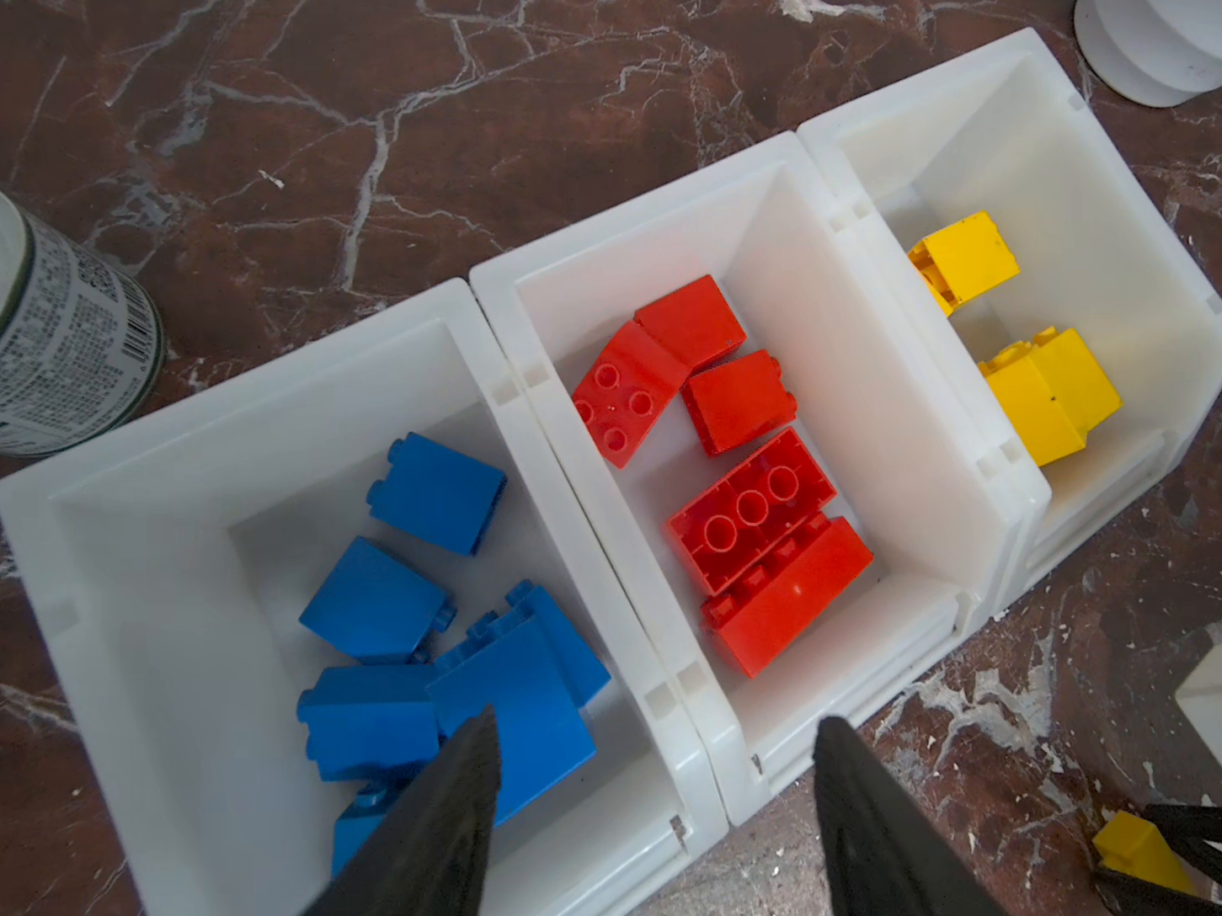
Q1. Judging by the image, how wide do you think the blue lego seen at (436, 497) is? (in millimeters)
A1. The estimated width of the blue lego seen at (436, 497) is 40 mm.

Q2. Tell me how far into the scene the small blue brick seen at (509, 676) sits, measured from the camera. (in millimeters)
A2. The camera sees the small blue brick seen at (509, 676) at a depth of 156 mm.

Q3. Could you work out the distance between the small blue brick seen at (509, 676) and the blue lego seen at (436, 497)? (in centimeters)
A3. Straight-line distance, the small blue brick seen at (509, 676) to the blue lego seen at (436, 497): 7.9 cm.

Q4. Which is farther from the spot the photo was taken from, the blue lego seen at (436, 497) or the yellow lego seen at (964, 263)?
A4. From the camera's viewpoint, the farther of the blue lego seen at (436, 497) and the yellow lego seen at (964, 263) is the yellow lego.

